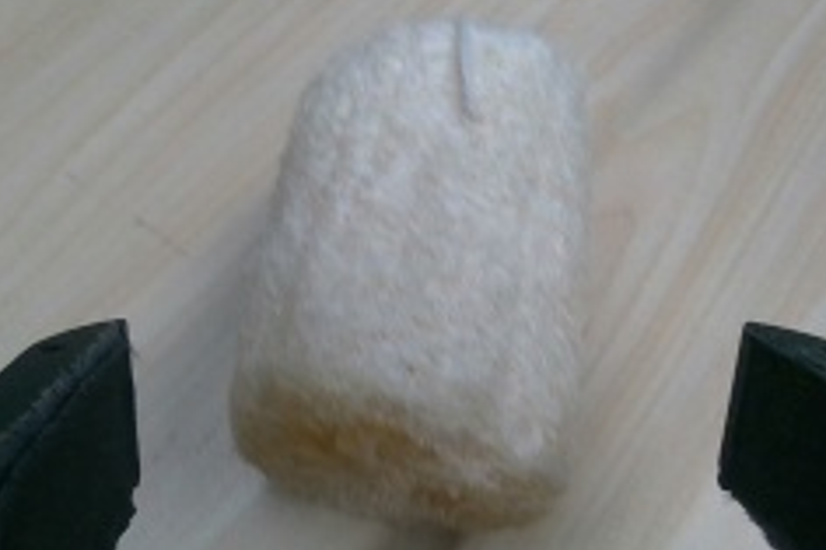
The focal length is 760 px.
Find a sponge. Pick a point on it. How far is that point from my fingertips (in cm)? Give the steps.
Where the fingertips would meet: pixel (429, 366), depth ≈ 11.4 cm
Sponge: pixel (418, 331), depth ≈ 11.4 cm
Forward = object depth − fingertip depth = 11.4 − 11.4 = 0.0 cm
Right of the fingertips ≈ -0.2 cm
Down from the fingertips ≈ -0.5 cm
Straight-line distance = √(forward² + right² + down²) = √(0.0² + (-0.2)² + (-0.5)²) = 0.5 cm
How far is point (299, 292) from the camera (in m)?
0.121
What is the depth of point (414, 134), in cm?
13.4
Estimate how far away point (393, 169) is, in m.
0.131
